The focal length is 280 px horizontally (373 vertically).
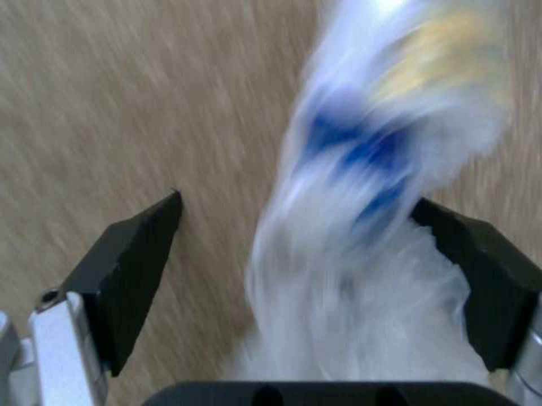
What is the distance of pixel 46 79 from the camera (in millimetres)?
103

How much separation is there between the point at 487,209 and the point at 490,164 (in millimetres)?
15

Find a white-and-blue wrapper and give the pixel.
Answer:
[350, 170]

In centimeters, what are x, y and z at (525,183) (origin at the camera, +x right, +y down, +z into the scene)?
(11.0, -0.6, 11.5)

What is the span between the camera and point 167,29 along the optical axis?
0.357 ft

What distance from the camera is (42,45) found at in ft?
0.336

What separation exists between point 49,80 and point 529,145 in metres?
0.202

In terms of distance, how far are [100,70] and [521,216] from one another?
0.181 m

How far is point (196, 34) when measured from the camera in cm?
11.1

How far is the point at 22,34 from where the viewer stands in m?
0.101

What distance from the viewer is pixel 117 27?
106mm

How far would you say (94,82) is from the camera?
4.18 inches

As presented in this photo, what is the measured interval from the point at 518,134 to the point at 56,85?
194 mm

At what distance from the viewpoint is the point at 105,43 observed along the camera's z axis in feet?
0.345

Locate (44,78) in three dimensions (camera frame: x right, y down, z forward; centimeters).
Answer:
(-8.8, -3.6, 10.3)
